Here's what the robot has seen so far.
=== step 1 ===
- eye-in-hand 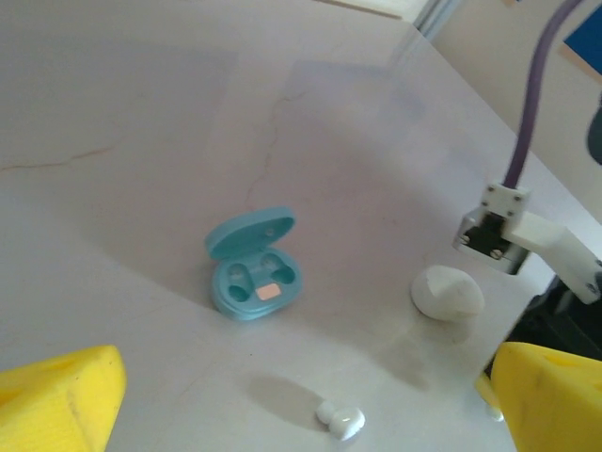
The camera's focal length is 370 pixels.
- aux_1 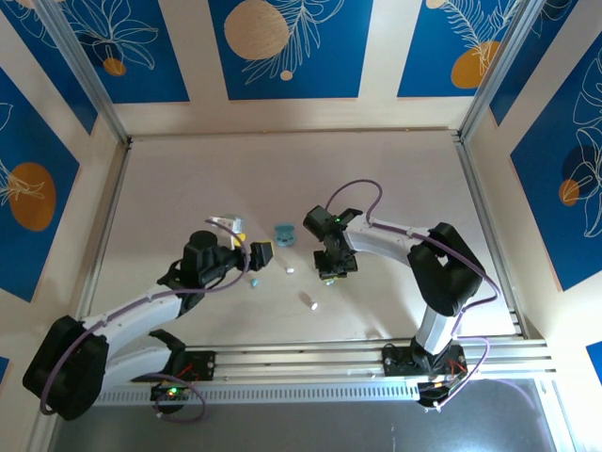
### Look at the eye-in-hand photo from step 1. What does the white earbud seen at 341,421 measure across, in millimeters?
17 millimeters

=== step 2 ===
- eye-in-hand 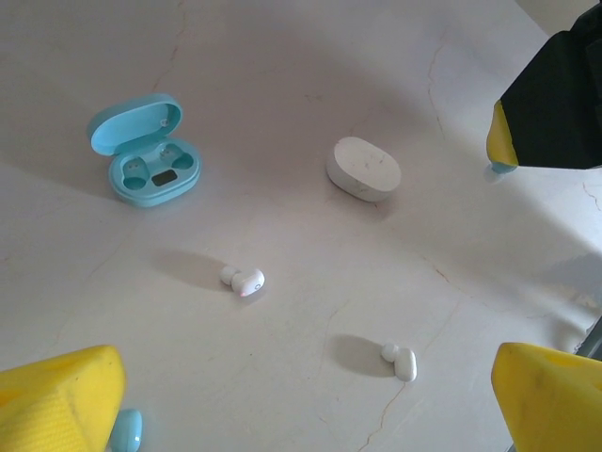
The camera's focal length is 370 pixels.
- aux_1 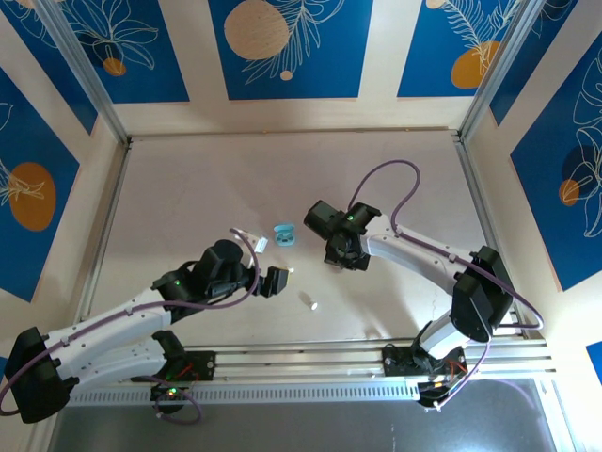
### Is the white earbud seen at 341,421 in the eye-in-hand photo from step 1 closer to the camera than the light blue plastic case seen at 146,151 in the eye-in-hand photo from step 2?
yes

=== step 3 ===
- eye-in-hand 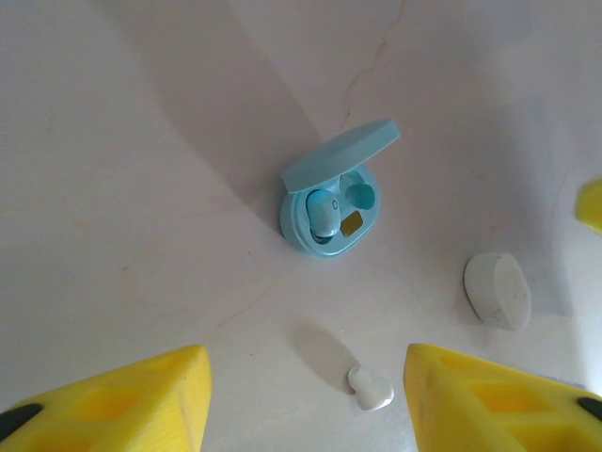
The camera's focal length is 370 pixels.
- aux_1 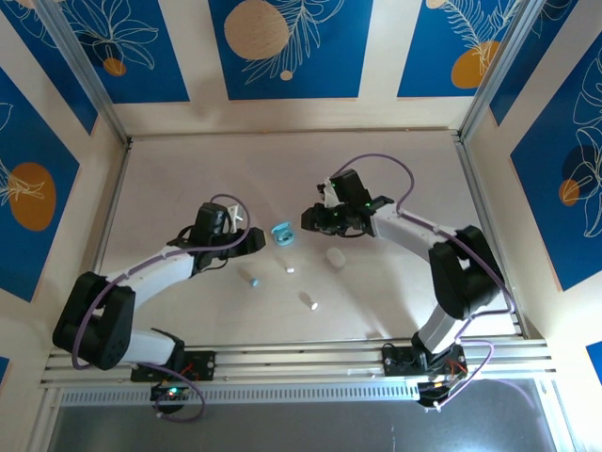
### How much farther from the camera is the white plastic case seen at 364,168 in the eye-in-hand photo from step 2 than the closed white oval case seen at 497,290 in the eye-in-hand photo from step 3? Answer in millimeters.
41 millimeters

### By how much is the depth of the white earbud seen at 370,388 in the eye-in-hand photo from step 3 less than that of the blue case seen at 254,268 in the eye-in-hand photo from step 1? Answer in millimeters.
41 millimeters

